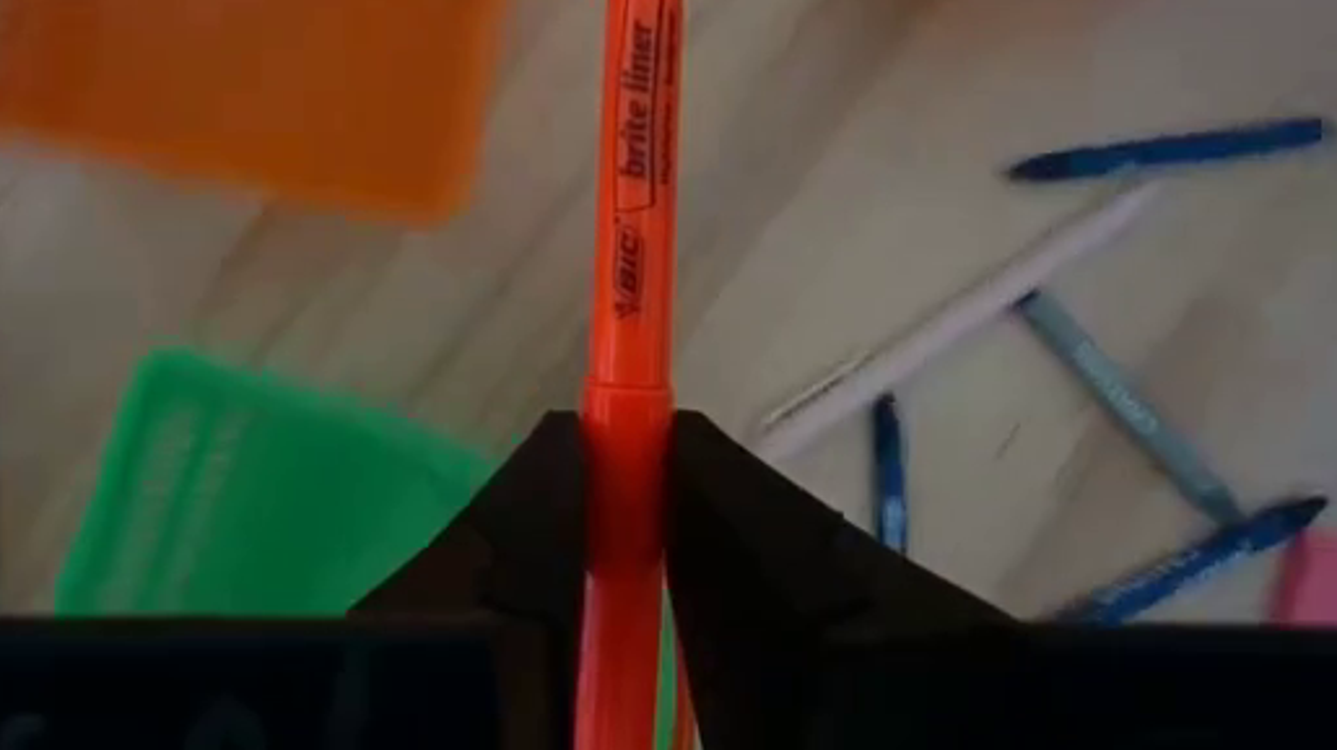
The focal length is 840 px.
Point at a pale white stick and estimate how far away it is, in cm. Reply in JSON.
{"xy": [793, 426], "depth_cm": 23.7}
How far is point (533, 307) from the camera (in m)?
0.236
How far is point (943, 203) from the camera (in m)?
0.238
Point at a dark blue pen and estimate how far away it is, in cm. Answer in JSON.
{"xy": [1283, 136], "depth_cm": 23.7}
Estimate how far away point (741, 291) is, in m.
0.237
